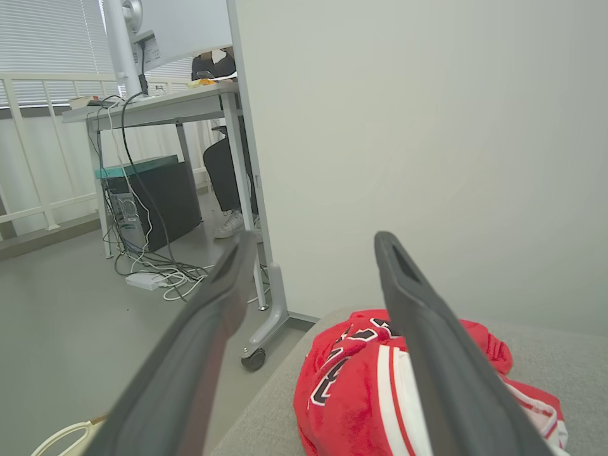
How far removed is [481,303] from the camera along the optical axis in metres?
0.658

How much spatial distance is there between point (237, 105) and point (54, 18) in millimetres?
1964

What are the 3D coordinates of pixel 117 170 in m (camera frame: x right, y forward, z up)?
(-0.920, 1.580, 0.288)

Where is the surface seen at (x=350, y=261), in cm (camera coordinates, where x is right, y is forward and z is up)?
(12.2, 79.9, -8.6)

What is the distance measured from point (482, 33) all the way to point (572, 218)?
0.368 metres

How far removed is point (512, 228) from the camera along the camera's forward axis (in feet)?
1.900

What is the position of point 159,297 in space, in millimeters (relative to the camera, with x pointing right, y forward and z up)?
(-618, 1387, -302)

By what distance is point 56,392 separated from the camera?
969 millimetres

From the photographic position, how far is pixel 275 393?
358 mm

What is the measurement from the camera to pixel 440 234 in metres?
0.657

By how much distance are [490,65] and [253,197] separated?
0.796 meters

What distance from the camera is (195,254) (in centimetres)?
174.0

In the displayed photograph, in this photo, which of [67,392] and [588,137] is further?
[67,392]

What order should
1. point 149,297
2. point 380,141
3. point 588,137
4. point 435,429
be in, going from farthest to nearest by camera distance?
point 149,297 → point 380,141 → point 588,137 → point 435,429

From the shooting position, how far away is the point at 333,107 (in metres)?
0.685

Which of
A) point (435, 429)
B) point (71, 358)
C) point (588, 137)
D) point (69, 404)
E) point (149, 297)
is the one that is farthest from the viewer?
point (149, 297)

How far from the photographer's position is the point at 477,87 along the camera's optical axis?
1.747 ft

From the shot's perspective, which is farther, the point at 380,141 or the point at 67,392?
the point at 67,392

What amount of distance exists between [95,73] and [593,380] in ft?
9.622

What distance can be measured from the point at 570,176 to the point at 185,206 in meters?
1.938

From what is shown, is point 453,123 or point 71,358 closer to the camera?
point 453,123

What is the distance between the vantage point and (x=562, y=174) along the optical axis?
0.509 m

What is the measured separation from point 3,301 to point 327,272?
172.9 centimetres
